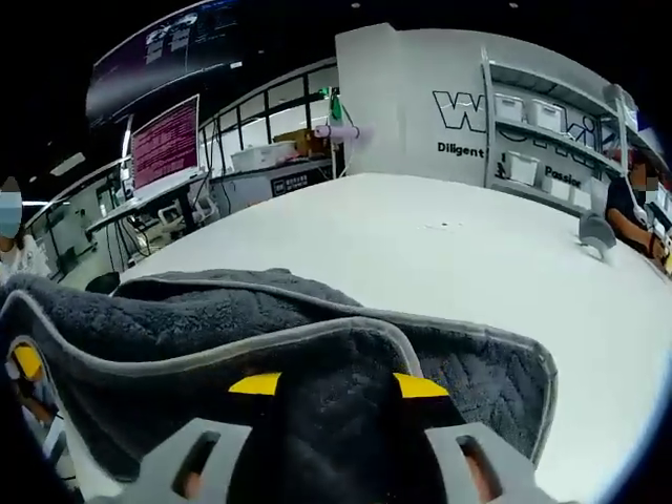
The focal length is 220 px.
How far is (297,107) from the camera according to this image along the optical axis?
3.00 meters

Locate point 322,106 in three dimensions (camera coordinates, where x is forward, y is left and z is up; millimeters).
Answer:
(2788, 238, 2592)

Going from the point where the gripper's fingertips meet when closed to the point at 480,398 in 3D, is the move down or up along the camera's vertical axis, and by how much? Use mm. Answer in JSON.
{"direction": "down", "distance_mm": 24}

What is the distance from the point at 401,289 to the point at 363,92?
8.850 ft

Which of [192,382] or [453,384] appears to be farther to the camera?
[453,384]

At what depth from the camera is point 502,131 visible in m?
1.46

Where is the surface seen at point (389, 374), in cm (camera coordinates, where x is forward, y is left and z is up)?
(10.1, -2.6, -5.2)

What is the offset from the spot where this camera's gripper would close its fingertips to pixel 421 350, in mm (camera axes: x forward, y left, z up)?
(7, -45, 2)

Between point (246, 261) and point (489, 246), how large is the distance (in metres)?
0.36

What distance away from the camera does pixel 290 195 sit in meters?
0.63

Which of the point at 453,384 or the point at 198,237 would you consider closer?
the point at 453,384

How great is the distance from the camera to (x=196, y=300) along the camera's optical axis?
0.11 metres

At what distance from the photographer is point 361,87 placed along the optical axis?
1.90m

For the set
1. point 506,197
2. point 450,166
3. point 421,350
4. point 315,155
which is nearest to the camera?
point 421,350

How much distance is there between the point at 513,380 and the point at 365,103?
276.3cm

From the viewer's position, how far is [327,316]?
122 millimetres

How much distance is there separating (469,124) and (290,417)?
265.7cm

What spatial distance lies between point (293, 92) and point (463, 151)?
2962mm

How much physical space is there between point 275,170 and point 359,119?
1209mm

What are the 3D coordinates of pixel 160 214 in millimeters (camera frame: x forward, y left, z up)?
(1692, 1836, 581)

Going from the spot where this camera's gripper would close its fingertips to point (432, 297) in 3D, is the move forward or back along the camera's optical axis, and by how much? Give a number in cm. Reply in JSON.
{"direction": "forward", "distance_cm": 6.8}

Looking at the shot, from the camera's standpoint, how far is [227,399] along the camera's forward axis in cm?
7.0

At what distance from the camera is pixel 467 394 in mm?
105

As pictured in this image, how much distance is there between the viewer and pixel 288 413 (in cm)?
8.7

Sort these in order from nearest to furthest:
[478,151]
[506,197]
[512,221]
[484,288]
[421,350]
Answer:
[421,350], [484,288], [512,221], [506,197], [478,151]

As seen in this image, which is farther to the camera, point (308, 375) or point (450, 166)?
point (450, 166)

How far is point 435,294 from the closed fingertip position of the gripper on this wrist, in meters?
0.11
